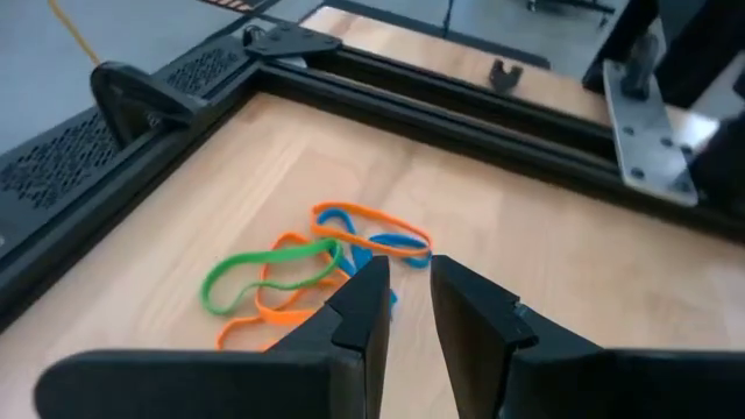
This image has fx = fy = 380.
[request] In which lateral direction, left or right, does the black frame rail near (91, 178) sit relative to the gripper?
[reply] Left for the black frame rail near (91, 178).
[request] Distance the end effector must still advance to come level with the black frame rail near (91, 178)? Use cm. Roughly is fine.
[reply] That'd be 10 centimeters.
